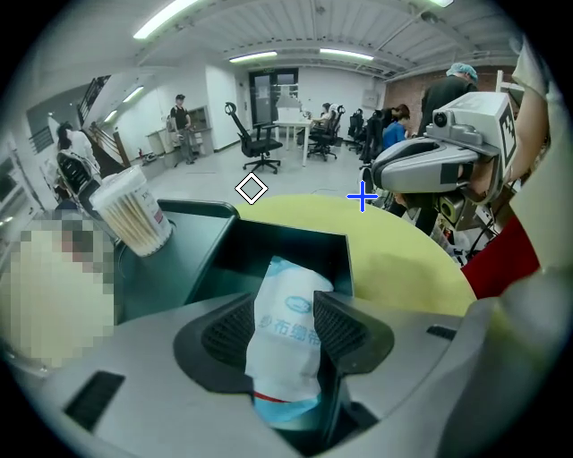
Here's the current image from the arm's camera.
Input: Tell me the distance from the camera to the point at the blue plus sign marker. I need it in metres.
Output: 1.60
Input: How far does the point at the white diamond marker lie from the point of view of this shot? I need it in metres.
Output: 1.94
